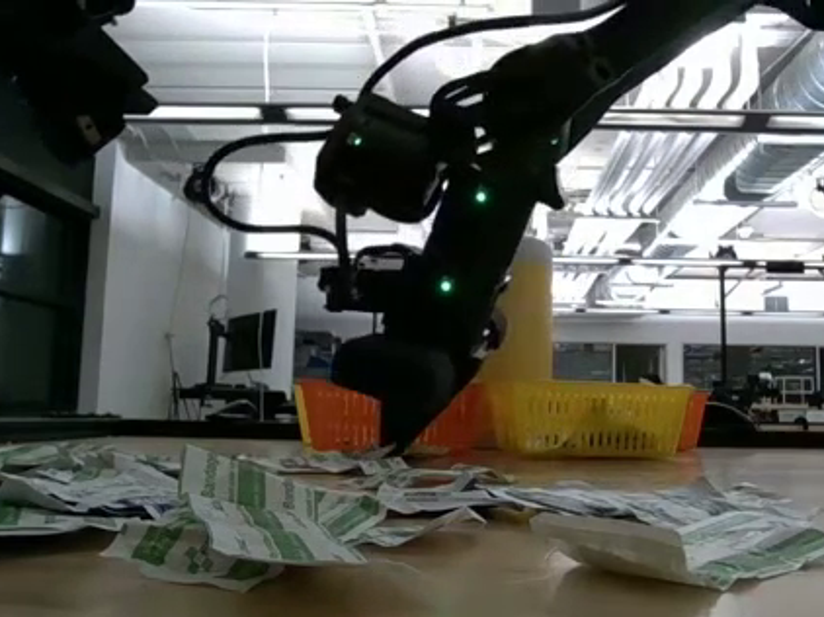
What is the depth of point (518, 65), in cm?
37.2
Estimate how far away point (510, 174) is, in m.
0.38
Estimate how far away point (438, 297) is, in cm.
39.7
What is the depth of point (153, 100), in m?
0.38
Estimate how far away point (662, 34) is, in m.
0.39
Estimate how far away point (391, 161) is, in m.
0.38
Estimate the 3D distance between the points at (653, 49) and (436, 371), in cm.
23.9
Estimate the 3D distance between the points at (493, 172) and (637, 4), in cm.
14.2
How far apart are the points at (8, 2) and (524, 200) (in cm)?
29.9
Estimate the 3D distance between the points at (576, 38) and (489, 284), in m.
0.16
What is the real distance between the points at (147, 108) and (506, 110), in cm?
21.6
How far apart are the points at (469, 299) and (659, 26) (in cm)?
20.4
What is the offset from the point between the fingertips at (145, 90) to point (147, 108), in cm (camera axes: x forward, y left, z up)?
0.6, 0.2, -0.8
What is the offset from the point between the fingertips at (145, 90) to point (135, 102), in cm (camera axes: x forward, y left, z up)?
0.5, 0.9, -0.5
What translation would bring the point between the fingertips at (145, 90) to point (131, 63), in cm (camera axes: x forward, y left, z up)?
-1.1, 0.2, 1.1
